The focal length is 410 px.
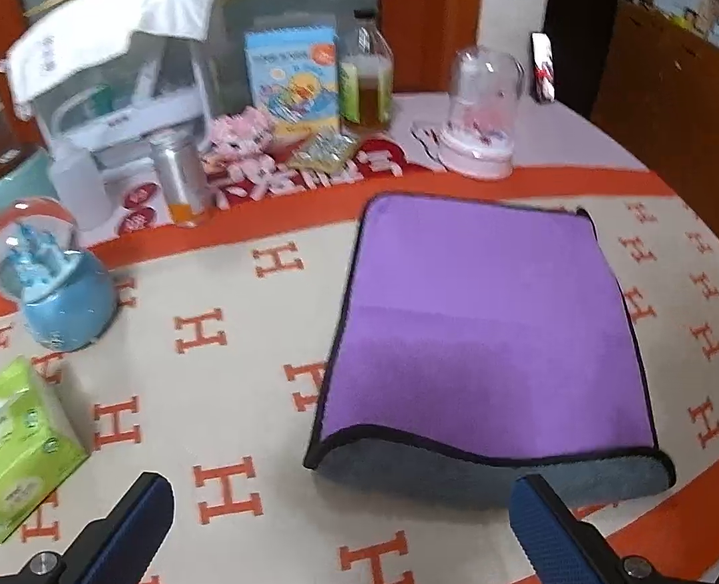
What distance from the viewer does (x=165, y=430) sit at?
0.926 feet

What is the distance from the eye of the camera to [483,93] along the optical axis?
457 millimetres

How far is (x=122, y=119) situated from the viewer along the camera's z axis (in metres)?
0.468

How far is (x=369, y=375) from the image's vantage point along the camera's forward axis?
1.035 ft

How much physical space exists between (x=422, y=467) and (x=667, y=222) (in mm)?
558

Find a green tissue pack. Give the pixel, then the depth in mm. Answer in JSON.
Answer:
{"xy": [6, 451], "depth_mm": 200}

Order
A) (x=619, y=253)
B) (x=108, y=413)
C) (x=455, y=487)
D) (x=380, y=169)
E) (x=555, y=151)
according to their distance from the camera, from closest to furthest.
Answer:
(x=455, y=487)
(x=108, y=413)
(x=619, y=253)
(x=380, y=169)
(x=555, y=151)

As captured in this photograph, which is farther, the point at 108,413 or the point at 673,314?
the point at 673,314

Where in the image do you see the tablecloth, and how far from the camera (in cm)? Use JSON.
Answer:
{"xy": [233, 378], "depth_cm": 31.6}

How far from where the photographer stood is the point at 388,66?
52.9cm

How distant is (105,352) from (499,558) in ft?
1.233

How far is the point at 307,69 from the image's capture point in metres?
0.524

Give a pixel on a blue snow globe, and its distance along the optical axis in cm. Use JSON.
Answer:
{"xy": [56, 284], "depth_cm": 29.3}

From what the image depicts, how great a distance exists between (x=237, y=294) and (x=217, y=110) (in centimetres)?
35.6

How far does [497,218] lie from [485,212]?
0.051ft

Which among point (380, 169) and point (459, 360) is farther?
point (380, 169)

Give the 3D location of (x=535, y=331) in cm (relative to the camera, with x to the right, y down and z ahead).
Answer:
(16.0, 3.1, 34.8)

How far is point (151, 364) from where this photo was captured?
324 mm

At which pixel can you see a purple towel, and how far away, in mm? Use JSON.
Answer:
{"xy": [487, 324], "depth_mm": 351}

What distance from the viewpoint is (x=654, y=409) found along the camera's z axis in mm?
298

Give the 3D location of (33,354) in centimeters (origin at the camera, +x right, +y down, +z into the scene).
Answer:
(-34.1, 4.9, 33.0)
